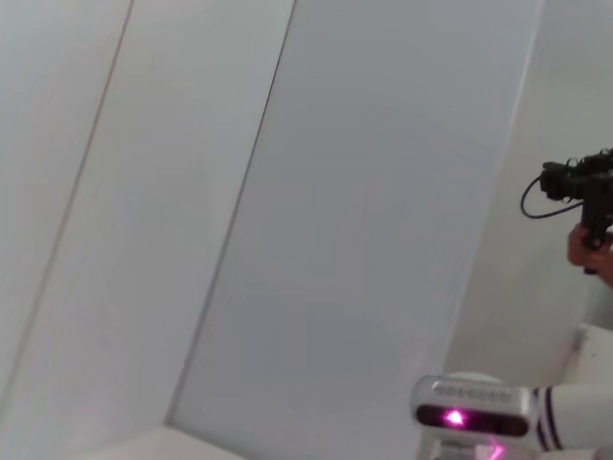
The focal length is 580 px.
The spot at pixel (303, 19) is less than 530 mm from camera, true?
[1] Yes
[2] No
2
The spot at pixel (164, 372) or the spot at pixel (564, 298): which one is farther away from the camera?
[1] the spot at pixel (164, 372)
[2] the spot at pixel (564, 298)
2
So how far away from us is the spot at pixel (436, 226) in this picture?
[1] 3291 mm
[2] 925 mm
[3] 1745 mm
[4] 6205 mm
2
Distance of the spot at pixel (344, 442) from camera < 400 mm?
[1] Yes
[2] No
2
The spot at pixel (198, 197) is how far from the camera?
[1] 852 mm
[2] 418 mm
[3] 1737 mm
1
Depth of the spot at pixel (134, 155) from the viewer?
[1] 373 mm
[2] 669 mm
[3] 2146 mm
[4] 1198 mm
2
